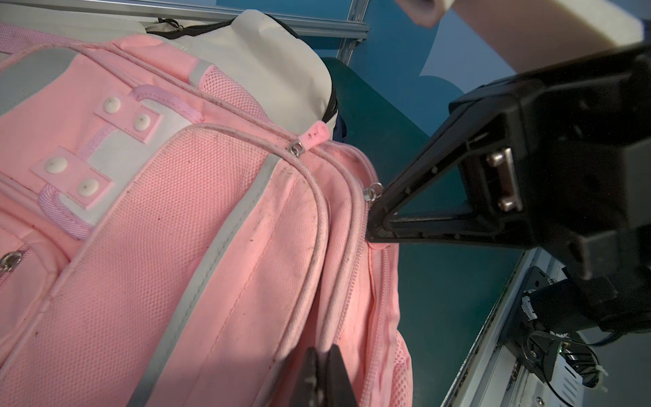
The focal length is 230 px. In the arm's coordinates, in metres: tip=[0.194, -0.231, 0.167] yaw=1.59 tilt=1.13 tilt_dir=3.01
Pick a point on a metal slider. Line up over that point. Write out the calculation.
Metal slider: pixel (371, 193)
Spot straight below the gripper: (322, 341)
Offset right in the picture ≈ 0.023 m
Offset up in the picture ≈ 0.068 m
Picture right, in the arm's axes = (cos(yaw), sin(yaw)) = (cos(1.59), sin(1.59)) = (-0.019, 1.000)
Picture up, in the arm's axes = (-sin(yaw), cos(yaw)) = (-1.000, -0.019)
Move = offset right · picture right + offset up · picture up = 0.023 · (-0.019, 1.000) + 0.068 · (-1.000, -0.019) = (-0.068, 0.022) m
Goal = tip + move = (0.194, -0.231) + (-0.068, 0.022) = (0.126, -0.209) m
Distance to move = √((-0.068)² + 0.022²) = 0.071 m
Lined up before moving (within 0.02 m)? 0.071 ≥ 0.02, so no
